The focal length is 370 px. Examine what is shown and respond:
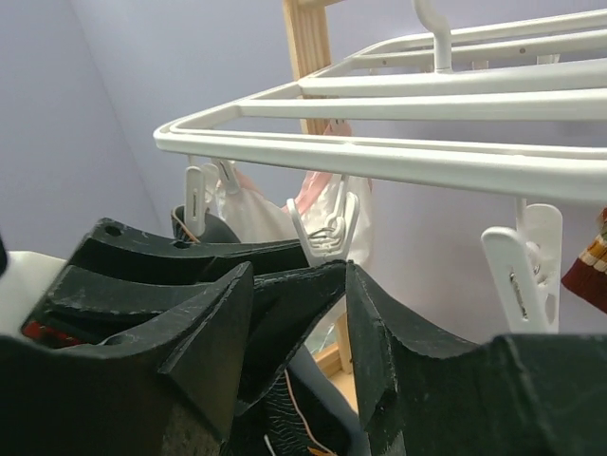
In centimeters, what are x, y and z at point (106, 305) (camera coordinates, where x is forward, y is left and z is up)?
(13.9, 7.7, -3.0)

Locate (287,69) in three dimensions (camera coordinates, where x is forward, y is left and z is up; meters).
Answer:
(0.610, 0.038, 0.257)

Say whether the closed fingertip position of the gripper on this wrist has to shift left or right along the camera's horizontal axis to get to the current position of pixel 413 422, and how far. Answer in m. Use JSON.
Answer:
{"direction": "right", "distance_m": 0.021}

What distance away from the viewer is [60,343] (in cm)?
13.8

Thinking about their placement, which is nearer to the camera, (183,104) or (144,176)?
(183,104)

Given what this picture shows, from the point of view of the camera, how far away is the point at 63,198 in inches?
32.47

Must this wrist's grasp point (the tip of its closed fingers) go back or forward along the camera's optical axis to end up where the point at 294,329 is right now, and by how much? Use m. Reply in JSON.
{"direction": "forward", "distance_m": 0.024}

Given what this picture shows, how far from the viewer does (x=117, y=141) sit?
0.917 meters

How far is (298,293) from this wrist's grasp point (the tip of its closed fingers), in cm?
1.9

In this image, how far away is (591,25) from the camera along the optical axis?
316 millimetres

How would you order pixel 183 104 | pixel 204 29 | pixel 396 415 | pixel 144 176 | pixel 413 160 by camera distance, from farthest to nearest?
pixel 144 176 → pixel 183 104 → pixel 204 29 → pixel 413 160 → pixel 396 415

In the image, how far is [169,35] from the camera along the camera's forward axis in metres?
0.722

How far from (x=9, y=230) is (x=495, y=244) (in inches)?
36.07

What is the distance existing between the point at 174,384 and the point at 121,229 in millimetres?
131

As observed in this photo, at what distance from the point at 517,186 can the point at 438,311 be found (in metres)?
0.582

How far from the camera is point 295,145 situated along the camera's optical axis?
7.14 inches

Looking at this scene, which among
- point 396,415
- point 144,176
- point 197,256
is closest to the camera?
point 396,415

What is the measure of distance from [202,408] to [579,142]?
506mm

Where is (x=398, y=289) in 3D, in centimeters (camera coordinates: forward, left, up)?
(68.3, -16.1, -11.5)

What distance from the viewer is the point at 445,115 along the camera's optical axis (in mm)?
212

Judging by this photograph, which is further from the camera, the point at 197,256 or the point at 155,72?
the point at 155,72

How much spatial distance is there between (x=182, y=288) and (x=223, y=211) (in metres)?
0.129

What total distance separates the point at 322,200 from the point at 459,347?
0.365 m

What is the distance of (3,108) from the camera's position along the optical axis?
0.725m

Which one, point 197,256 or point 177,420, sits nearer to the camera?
point 177,420

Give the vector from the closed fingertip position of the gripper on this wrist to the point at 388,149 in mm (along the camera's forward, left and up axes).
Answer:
(1, -36, 49)

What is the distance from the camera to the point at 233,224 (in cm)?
29.0
